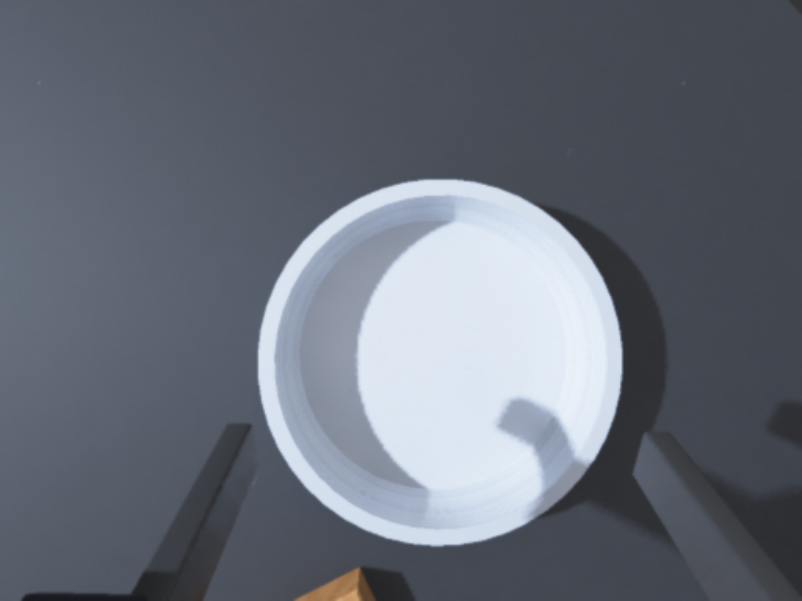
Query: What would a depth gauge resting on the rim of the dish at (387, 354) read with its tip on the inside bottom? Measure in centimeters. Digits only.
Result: 2.2
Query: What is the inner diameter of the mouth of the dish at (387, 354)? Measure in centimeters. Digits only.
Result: 10.7
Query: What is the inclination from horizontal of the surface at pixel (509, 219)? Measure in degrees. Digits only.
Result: 83
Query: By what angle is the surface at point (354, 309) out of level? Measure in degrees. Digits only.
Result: 0
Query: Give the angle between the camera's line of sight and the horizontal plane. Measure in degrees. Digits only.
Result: 87
